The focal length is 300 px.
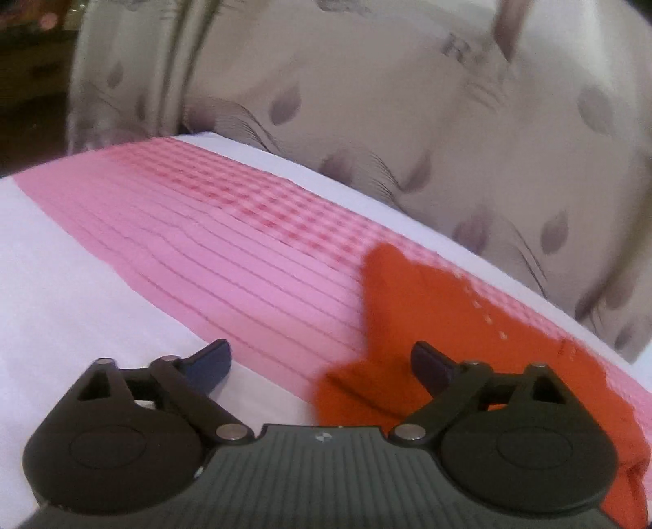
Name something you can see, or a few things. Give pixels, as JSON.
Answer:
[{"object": "small orange garment", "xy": [428, 309]}]

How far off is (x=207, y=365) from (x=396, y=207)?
42.8 cm

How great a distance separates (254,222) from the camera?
0.300 m

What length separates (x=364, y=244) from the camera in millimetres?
349

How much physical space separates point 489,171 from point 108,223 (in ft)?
1.626

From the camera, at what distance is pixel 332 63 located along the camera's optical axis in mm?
418

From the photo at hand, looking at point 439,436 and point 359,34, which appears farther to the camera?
point 359,34

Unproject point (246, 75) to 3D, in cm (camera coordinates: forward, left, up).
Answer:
(45.5, 13.6, 34.8)

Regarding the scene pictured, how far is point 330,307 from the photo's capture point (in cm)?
23.8

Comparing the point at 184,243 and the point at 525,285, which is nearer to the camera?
the point at 184,243

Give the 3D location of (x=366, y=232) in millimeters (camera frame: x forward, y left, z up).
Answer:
(378, -55, 47)

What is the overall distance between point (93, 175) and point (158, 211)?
11.5cm

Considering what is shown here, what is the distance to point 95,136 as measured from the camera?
59.0 centimetres

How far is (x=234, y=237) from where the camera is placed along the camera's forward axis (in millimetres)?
268

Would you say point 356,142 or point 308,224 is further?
point 356,142

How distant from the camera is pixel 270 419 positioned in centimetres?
14.3

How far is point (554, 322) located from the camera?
0.380 metres

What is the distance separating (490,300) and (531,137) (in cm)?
26.7
